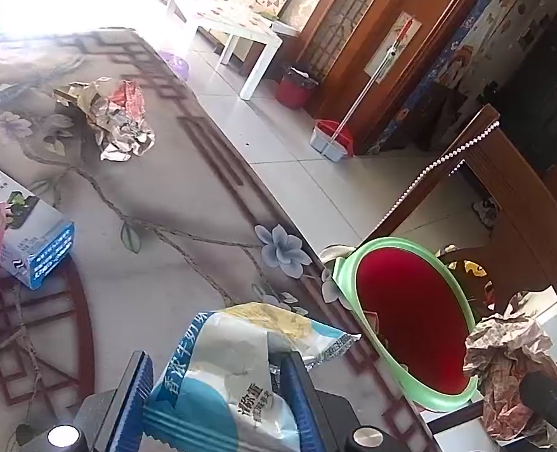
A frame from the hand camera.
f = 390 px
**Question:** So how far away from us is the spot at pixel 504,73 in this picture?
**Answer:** The camera is 303 centimeters from the spot at pixel 504,73.

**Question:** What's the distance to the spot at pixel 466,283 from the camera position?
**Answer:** Approximately 57 centimeters.

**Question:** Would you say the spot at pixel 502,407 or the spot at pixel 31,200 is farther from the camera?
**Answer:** The spot at pixel 31,200, I'd say.

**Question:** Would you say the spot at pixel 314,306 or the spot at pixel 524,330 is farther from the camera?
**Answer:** The spot at pixel 314,306 is further away.

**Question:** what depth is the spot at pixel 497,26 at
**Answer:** It's roughly 225 centimeters from the lens.

